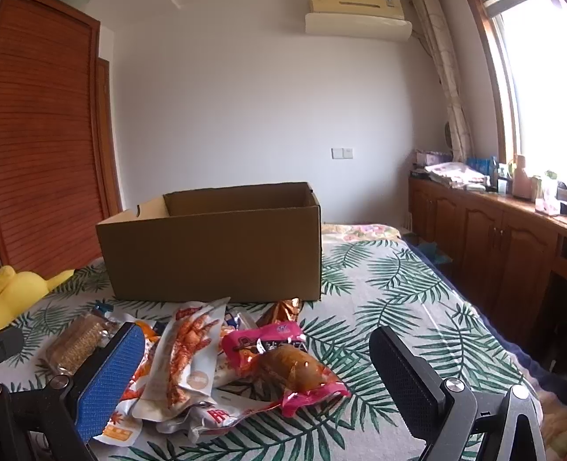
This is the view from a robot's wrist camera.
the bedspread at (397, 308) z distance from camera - 304mm
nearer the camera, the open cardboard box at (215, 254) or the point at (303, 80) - the open cardboard box at (215, 254)
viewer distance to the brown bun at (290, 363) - 188mm
